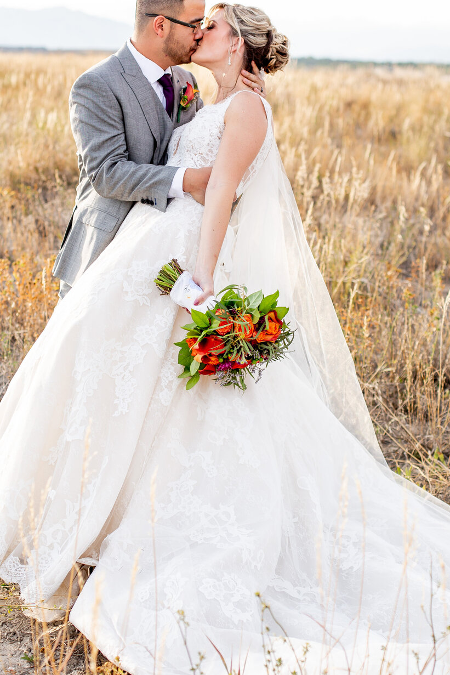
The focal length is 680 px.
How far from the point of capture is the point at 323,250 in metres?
4.64

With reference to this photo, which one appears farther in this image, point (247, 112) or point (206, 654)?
point (247, 112)

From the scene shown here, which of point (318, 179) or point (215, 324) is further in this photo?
point (318, 179)

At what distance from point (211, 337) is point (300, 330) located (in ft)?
2.66

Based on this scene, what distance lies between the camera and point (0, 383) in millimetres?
3915

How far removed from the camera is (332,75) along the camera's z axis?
52.0 ft

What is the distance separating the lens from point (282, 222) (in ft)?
9.13

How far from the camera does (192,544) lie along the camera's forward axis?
2294mm

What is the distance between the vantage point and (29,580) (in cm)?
237

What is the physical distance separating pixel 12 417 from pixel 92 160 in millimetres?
1050

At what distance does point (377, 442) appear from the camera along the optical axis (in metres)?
3.03

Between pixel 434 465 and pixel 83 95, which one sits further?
pixel 434 465

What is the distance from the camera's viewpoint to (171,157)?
2693 mm

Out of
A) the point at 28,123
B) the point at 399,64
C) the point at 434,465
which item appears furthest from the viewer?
the point at 399,64

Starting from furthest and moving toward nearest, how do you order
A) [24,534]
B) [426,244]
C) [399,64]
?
[399,64] > [426,244] > [24,534]

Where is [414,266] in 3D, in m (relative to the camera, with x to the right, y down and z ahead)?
(1.51, -0.57, 5.44)

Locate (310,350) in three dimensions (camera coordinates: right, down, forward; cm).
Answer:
(37, 5, 297)

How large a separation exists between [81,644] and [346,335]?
2.35 metres

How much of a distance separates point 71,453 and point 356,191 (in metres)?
4.60

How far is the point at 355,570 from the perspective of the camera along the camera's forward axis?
239cm

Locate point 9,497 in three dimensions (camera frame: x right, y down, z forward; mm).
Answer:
(-769, 567, 2422)

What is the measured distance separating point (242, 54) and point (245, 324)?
45.7 inches

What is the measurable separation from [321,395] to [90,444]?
1064mm
